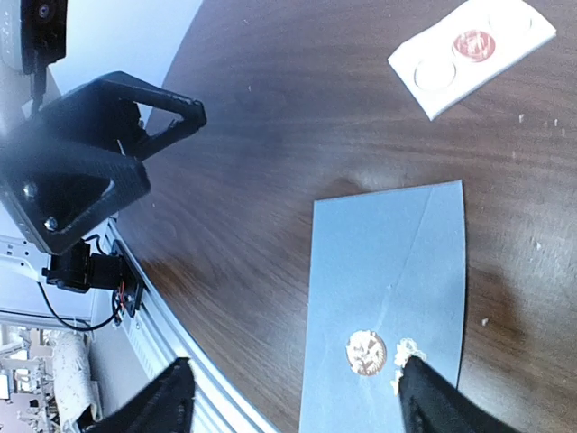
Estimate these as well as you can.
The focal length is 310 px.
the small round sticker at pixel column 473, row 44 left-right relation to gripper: right
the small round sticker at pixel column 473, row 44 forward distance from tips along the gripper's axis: 13.4 centimeters
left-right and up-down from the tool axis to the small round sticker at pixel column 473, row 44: 12.3 centimeters to the right / 12.9 centimeters up
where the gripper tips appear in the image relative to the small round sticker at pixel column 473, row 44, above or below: below
